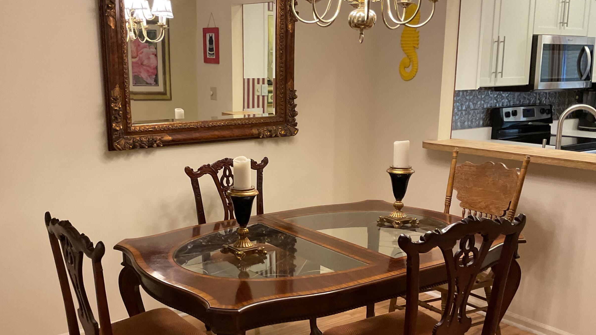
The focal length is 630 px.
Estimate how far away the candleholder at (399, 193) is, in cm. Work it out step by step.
Edges: (398, 167), (398, 228)
Physical size ≈ 30.6 cm
Apparent size = 228 − 167 = 61 px
Depth = focal length × physical size ÷ apparent size = 630 × 30.6 ÷ 61 = 316.0 cm
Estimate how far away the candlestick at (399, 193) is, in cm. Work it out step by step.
Edges: (398, 167), (398, 228)
Physical size ≈ 30.6 cm
Apparent size = 228 − 167 = 61 px
Depth = focal length × physical size ÷ apparent size = 630 × 30.6 ÷ 61 = 316.0 cm
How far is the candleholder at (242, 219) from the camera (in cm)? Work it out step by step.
Edges: (231, 187), (242, 257)
Physical size ≈ 30.7 cm
Apparent size = √((242 − 231)² + (257 − 187)²) = 71 px
Depth = focal length × physical size ÷ apparent size = 630 × 30.7 ÷ 71 = 272.4 cm
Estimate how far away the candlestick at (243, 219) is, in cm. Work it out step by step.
Edges: (231, 187), (242, 257)
Physical size ≈ 30.6 cm
Apparent size = √((242 − 231)² + (257 − 187)²) = 71 px
Depth = focal length × physical size ÷ apparent size = 630 × 30.6 ÷ 71 = 271.5 cm
